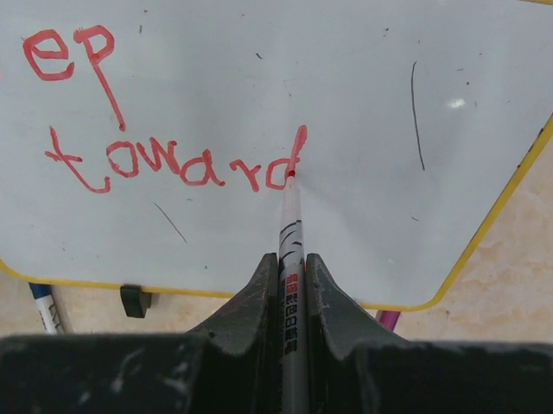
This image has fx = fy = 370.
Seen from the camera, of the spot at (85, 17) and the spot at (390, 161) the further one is the spot at (390, 161).
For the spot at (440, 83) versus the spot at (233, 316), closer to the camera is the spot at (233, 316).
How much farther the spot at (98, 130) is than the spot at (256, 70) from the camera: 2.8 cm.
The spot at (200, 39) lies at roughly 14.5 cm from the camera.
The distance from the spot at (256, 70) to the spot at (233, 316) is 10.3 cm.
